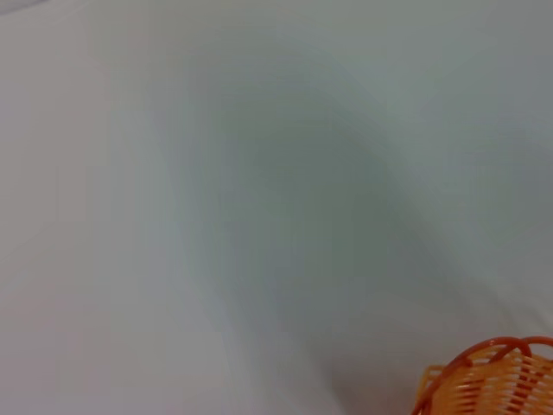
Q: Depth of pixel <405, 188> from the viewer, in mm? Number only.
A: 308
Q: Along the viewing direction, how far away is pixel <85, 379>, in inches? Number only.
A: 8.8
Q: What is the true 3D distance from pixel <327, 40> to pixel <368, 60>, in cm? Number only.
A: 3.0
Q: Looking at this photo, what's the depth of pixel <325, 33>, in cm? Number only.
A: 34.5
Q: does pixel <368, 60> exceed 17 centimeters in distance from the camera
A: yes
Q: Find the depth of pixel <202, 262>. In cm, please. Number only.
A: 25.9
